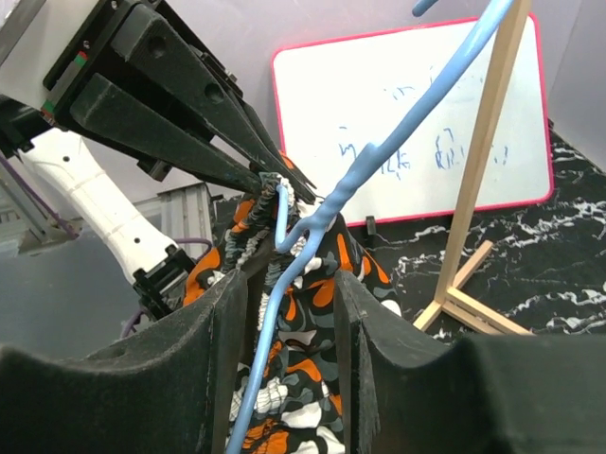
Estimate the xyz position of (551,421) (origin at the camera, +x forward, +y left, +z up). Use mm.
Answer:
(30, -18, -14)

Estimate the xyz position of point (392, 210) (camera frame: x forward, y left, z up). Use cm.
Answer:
(66.2, -14.5, 2.7)

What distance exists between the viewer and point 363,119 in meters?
0.66

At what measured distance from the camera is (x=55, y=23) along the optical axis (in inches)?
6.22

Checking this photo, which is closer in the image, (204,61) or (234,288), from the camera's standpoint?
(234,288)

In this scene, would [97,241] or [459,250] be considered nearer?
[459,250]

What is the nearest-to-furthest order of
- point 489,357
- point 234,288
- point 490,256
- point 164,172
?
point 489,357 < point 234,288 < point 164,172 < point 490,256

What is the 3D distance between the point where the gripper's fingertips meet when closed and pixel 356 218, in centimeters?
52.8

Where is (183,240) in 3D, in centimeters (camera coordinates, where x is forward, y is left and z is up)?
(71.3, 20.7, -2.4)

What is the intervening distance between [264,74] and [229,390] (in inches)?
25.69

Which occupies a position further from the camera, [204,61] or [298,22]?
[298,22]

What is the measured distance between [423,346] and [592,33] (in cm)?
89.9

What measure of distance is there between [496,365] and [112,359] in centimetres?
6.0

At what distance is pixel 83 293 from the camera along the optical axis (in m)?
0.67

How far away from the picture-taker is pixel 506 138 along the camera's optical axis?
2.096ft

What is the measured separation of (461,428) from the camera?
0.124ft

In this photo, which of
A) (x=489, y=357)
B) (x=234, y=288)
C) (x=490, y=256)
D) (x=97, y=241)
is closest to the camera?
(x=489, y=357)

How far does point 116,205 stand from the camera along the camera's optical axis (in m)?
0.48

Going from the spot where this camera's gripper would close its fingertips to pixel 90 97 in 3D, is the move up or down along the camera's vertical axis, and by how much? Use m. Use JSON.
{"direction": "up", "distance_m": 0.071}

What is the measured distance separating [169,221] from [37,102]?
613 millimetres

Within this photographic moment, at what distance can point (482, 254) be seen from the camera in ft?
1.99

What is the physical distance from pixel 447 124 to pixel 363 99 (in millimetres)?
139

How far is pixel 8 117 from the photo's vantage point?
440 millimetres

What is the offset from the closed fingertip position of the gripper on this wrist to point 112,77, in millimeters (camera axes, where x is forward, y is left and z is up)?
(23, 74, 82)

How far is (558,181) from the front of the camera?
73.2 cm

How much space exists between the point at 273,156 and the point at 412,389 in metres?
0.18

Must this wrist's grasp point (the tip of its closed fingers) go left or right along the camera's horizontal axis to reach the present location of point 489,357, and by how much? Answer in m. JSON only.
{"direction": "right", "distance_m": 0.020}
